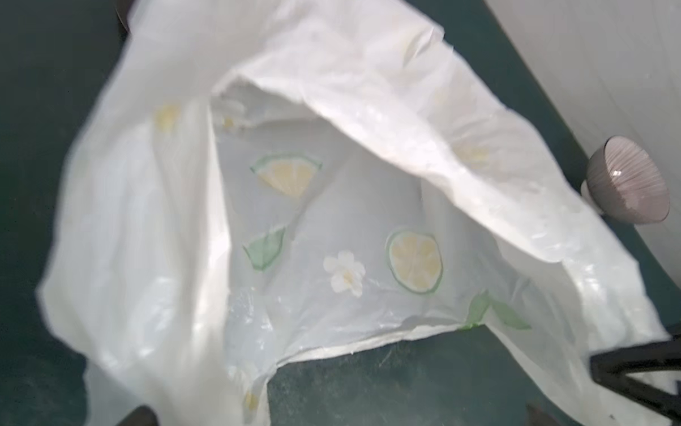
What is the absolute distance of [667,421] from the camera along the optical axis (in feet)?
0.635

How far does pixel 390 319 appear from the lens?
32.0 cm

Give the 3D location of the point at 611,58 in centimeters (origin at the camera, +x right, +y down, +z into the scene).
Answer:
(38.4, -20.6, 54.5)

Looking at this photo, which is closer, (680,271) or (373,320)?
(373,320)

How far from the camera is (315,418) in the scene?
0.943 ft

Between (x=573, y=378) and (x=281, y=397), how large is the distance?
7.66 inches

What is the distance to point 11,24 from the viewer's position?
0.308 m

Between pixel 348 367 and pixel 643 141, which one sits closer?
pixel 348 367

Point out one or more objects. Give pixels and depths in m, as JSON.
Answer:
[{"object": "purple ribbed bowl", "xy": [627, 177], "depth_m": 0.502}]

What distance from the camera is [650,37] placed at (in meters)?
0.504

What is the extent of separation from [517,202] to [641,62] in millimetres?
505

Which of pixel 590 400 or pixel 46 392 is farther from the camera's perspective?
pixel 46 392

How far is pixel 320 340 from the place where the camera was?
0.980ft

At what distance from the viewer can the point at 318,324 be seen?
0.984ft

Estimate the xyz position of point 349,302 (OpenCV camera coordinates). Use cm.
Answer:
(0.7, 6.8, 31.2)

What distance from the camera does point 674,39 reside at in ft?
1.594

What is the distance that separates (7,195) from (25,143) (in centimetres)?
4.0

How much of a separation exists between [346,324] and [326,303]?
2.3 cm
